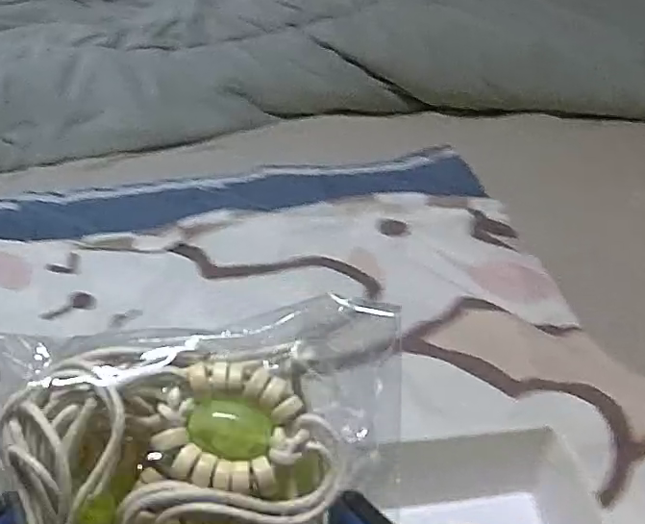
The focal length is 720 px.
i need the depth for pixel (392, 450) I'd say 34.4 cm.
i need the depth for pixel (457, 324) I'd say 46.9 cm.
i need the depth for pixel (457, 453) I'd say 34.7 cm.
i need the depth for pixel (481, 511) I'd say 35.6 cm.
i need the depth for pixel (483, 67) I'd say 78.6 cm.
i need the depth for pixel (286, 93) I'd say 75.3 cm.
